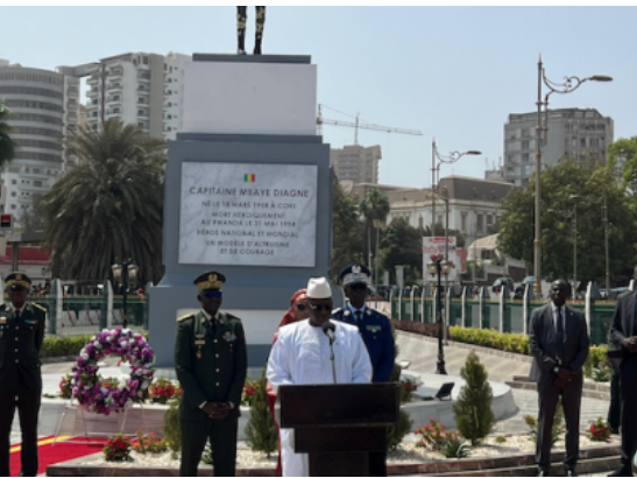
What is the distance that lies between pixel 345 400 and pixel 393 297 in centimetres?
4922

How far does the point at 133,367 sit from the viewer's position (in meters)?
12.4

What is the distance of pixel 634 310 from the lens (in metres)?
9.94

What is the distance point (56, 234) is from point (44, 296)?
1133cm

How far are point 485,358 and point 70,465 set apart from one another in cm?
2107

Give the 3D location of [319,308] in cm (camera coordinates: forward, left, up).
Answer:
(705, -1, -49)

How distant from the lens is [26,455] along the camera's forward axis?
30.6ft

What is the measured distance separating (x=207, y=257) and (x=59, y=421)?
3846 mm

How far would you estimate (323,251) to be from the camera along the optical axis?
16.1m

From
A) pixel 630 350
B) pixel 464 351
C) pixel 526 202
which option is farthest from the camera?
pixel 526 202

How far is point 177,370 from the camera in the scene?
8037mm

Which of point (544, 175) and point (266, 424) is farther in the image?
point (544, 175)

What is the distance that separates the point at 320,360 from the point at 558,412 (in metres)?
4.59

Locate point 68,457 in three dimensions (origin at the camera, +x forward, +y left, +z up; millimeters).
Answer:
(11466, 2876, -2509)

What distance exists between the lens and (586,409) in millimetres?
17064

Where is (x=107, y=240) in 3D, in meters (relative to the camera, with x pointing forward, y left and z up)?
(42.85, 9.04, -0.07)

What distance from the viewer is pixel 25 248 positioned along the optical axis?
72.7 m

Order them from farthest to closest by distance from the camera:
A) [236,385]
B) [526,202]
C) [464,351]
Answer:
[526,202] > [464,351] > [236,385]

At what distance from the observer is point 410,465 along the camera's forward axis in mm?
10232

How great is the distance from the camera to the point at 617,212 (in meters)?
66.9

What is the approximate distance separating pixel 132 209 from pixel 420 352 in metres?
15.6

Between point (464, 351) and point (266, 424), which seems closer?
point (266, 424)

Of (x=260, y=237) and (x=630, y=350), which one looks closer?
(x=630, y=350)
